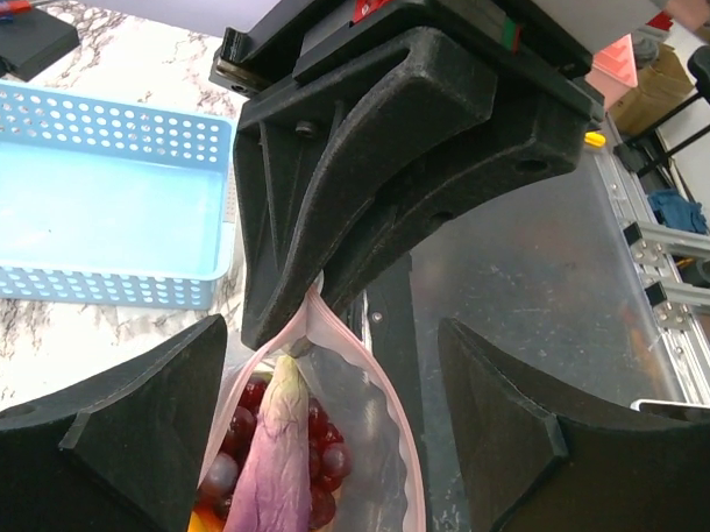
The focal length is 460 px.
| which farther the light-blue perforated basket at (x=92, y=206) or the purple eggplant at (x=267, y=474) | the light-blue perforated basket |
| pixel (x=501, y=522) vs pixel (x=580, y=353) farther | pixel (x=580, y=353) |
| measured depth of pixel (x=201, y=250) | 50.8 centimeters |
